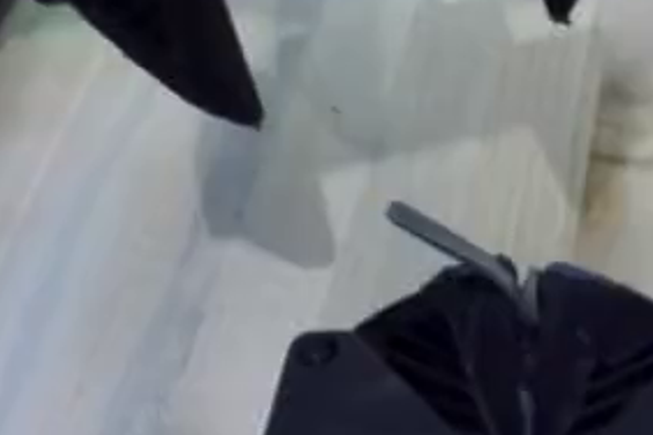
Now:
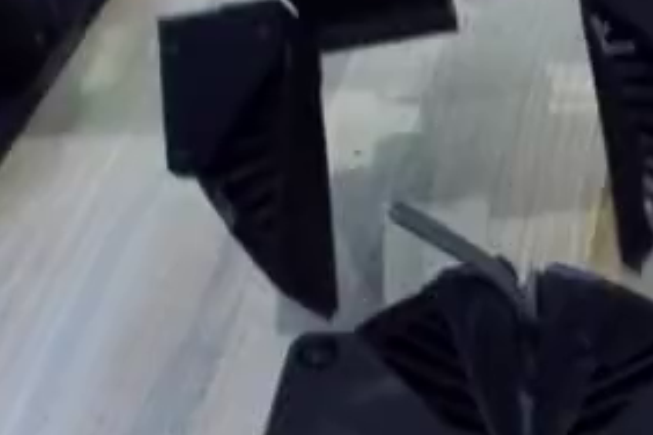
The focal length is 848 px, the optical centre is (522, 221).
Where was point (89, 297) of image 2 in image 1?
[57, 261]
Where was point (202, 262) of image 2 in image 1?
[177, 226]
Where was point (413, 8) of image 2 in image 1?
moved
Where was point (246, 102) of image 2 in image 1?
moved
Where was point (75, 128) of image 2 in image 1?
[31, 76]
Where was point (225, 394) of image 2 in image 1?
[207, 365]
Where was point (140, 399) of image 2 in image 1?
[118, 369]
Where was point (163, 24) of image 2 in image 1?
moved
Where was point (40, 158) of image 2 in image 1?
out of view
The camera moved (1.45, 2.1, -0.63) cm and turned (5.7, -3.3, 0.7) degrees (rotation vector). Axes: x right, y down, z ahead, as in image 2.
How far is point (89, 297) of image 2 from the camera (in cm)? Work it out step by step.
Match in image 1: (57, 261)
Lens distortion: small
Corrected for the turn = (57, 261) rotated by (-5.7, 3.3, -0.7) degrees = (116, 349)
Shift in y = 349 − 297 = 52 px
Pixels from centre = 349 − 221 = 128 px
Depth = (focal length × move down − pixels from centre × move ahead) / shift = (848 × 2.1 − 128 × (-0.63)) / 52 = (1780.8 − (-80.64)) / 52 = 1861.44 / 52 = 35.8 cm
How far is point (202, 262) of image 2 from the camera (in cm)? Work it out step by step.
Match in image 1: (177, 226)
Lens distortion: small
Corrected for the turn = (177, 226) rotated by (-5.7, 3.3, -0.7) degrees = (232, 314)
Shift in y = 314 − 262 = 52 px
Pixels from centre = 314 − 221 = 93 px
Depth = (focal length × move down − pixels from centre × move ahead) / shift = (848 × 2.1 − 93 × (-0.63)) / 52 = (1780.8 − (-58.59)) / 52 = 1839.39 / 52 = 35.4 cm
